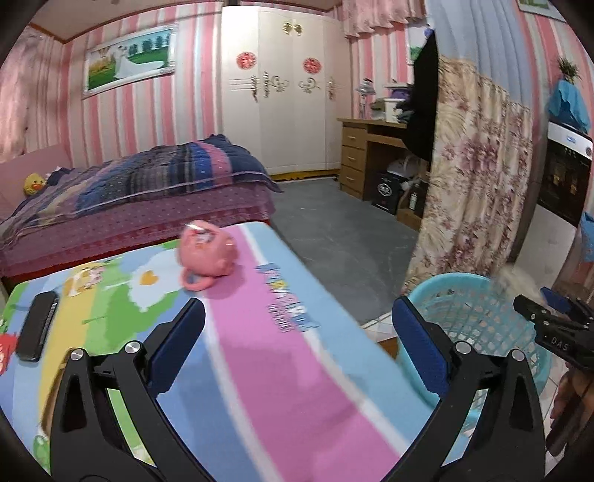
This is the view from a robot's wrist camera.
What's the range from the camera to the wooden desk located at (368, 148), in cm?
Approx. 179.8cm.

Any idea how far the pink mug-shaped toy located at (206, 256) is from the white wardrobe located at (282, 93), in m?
Approx. 2.409m.

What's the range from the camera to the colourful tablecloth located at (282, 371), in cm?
Approx. 19.9cm.

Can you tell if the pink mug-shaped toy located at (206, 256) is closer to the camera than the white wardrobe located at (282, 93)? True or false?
True.

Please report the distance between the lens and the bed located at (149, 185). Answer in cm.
Approx. 86.6cm.

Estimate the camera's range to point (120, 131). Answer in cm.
Approx. 198.7cm.

